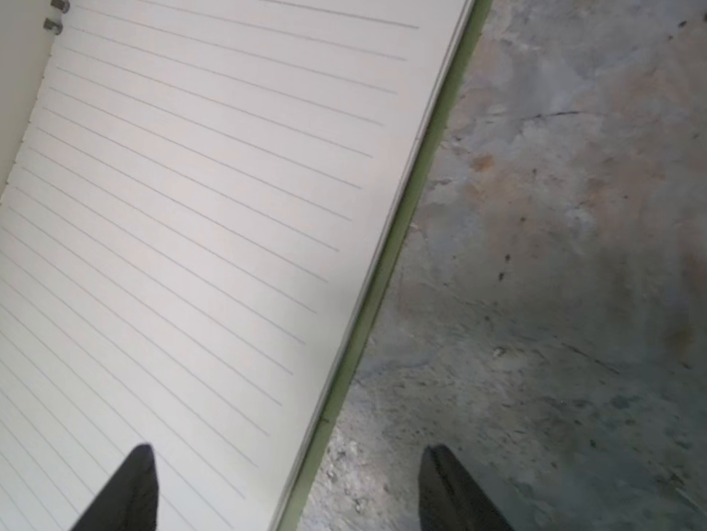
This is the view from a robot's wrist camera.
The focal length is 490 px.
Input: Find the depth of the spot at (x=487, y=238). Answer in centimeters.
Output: Roughly 13.7 centimeters from the viewpoint.
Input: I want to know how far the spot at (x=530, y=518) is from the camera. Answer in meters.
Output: 0.132 meters, roughly.
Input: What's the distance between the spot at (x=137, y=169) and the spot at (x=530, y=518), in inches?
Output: It's about 6.2 inches.
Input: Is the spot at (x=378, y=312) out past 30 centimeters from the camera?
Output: no
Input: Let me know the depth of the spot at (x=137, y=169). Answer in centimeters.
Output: Looks like 17.5 centimeters.
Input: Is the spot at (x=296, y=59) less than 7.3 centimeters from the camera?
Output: no
